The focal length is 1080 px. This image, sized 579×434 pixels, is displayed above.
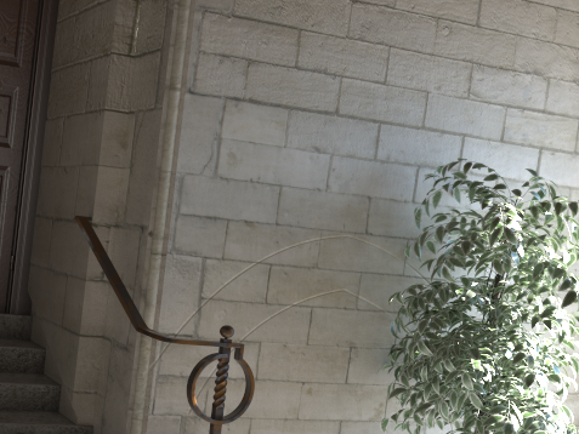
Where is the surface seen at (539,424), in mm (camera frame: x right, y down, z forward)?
(772, 647, 3395)

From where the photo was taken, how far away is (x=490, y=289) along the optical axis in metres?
3.67

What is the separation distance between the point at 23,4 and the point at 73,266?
1.23 metres

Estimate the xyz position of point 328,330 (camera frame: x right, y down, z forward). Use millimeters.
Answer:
(137, 405, 3841)

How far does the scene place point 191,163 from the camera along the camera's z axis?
356 centimetres

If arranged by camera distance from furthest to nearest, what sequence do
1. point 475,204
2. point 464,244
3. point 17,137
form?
1. point 17,137
2. point 475,204
3. point 464,244

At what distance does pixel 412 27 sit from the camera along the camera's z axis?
12.9ft

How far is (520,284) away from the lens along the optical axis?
3.61 metres

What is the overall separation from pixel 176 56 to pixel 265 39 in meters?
0.33

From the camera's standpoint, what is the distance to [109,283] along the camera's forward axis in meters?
3.55

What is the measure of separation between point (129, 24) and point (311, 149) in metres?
0.79

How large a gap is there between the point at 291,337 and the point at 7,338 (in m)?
1.34

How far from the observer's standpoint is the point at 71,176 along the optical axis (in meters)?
4.09

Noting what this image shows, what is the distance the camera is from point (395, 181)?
3.94m

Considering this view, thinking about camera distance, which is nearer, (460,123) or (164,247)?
(164,247)

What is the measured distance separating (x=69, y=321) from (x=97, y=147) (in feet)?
2.16

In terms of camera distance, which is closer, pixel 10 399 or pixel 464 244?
pixel 464 244

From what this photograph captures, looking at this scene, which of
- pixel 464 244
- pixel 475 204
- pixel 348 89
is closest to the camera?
pixel 464 244

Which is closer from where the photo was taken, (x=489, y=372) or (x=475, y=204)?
(x=489, y=372)

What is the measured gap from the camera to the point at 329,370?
12.6 ft

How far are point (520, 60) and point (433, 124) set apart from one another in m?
0.46

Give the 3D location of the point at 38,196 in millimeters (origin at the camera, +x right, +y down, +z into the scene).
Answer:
(-1061, -86, 4477)

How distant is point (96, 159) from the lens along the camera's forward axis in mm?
3840
